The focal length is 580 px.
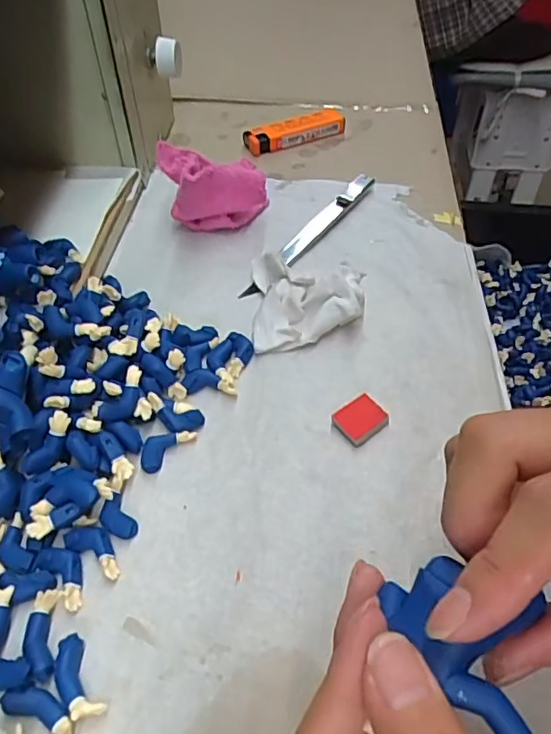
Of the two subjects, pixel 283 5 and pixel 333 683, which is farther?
pixel 283 5

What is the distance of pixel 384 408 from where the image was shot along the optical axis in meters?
0.28

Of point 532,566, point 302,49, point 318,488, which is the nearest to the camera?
point 532,566

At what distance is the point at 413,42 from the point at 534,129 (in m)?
0.64

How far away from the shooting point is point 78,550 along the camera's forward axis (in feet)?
0.77

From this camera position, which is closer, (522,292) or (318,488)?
(318,488)

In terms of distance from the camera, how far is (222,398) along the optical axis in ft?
0.95

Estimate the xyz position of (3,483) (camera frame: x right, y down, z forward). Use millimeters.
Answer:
(-112, 48, 240)

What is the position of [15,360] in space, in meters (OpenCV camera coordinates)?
(-0.115, -0.003, 0.259)

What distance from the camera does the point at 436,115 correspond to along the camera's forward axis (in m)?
0.47

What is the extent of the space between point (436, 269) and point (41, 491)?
0.25 m

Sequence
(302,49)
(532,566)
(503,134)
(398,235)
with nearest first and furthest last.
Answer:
(532,566) < (398,235) < (302,49) < (503,134)

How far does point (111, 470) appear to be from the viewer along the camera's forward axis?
25.5 centimetres

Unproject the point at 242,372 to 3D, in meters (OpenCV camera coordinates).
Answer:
(-0.017, 0.003, 0.299)

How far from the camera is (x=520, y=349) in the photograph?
0.61 meters

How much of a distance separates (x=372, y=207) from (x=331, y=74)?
46.6 cm

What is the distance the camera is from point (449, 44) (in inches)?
40.68

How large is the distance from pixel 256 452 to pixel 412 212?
0.698 ft

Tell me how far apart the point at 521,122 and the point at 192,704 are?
121.1 cm

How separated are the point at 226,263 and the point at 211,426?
0.12m

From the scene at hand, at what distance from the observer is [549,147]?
1186 mm

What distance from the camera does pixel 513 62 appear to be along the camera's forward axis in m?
1.06

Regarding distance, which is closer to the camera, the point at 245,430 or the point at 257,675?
the point at 257,675
